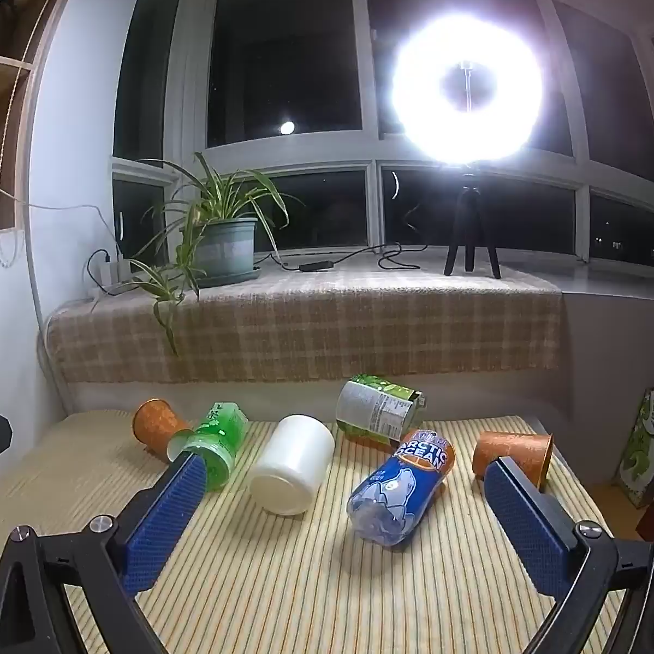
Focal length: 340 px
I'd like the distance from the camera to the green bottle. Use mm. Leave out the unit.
375

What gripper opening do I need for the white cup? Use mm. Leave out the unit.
69

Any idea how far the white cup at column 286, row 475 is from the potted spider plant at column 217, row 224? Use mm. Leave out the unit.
443

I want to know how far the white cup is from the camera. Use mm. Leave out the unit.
299

